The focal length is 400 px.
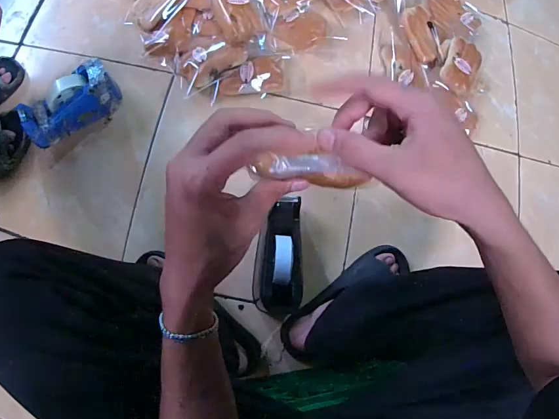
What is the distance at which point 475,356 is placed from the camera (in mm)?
452

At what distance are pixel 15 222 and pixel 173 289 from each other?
23.80 inches

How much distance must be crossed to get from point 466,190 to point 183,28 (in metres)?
0.687

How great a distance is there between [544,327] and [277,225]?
0.445 m

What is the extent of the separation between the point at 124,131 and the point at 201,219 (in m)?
0.548

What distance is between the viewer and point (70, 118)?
26.32 inches

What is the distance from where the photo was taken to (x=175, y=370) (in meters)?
0.306

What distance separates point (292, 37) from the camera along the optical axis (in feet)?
2.555

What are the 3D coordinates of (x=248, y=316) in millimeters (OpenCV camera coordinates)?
(-55, 192, 702)

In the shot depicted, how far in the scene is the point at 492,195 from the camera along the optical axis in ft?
0.819

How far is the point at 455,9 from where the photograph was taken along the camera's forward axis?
84.7 centimetres

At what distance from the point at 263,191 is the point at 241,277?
44.8 centimetres

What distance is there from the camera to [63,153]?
27.61 inches

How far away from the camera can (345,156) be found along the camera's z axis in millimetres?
261

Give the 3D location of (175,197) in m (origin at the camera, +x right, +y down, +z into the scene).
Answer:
(-0.068, -0.007, 0.260)

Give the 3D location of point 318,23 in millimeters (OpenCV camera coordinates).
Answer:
(82, -394, 789)

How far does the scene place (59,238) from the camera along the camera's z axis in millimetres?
686

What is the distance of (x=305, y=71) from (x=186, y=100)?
9.83 inches
